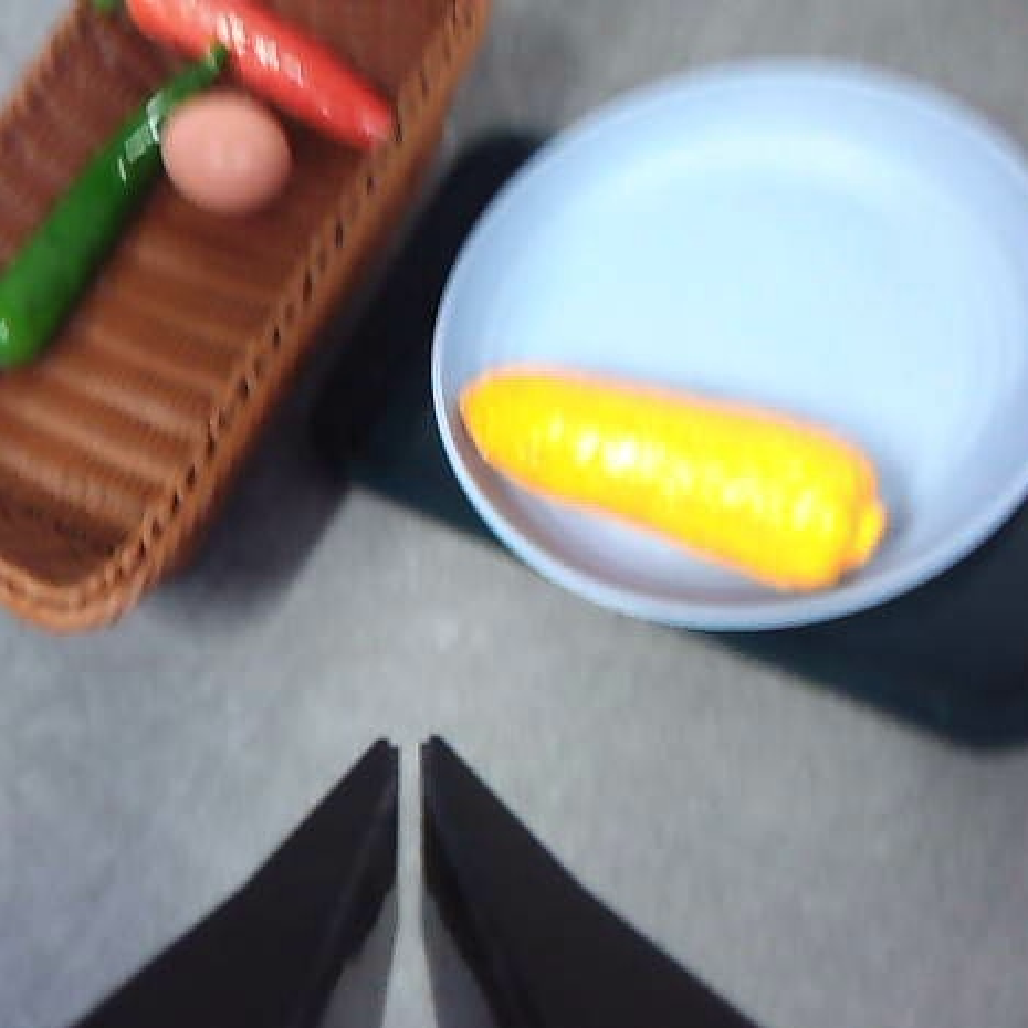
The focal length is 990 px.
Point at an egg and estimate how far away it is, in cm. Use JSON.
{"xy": [226, 153], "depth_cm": 41.0}
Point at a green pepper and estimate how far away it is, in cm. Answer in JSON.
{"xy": [40, 286], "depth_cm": 42.4}
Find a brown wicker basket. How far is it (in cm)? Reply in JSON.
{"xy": [60, 485], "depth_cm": 41.8}
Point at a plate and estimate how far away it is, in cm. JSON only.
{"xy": [816, 242], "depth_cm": 35.5}
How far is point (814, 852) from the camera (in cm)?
29.1
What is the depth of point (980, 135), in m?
0.32
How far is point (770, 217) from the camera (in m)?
0.36
